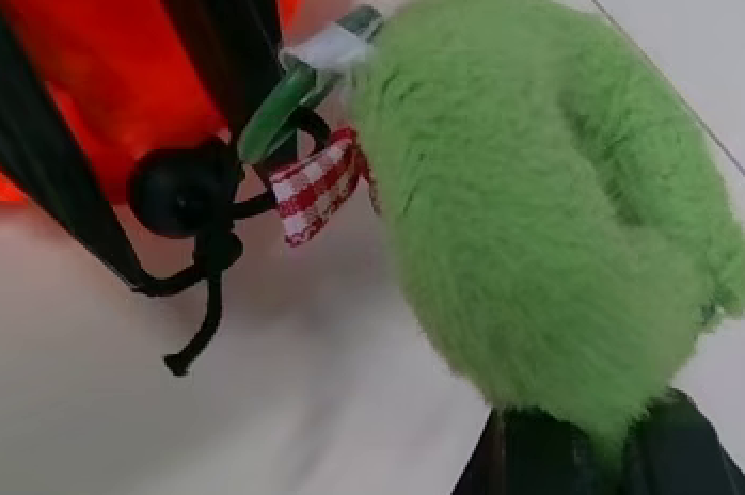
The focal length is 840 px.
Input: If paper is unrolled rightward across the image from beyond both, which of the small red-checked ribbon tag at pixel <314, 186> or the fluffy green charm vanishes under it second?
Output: the fluffy green charm
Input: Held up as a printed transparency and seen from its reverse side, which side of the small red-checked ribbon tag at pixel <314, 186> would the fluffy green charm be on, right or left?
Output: left
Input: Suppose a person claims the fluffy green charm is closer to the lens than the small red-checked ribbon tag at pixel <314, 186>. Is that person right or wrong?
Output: right
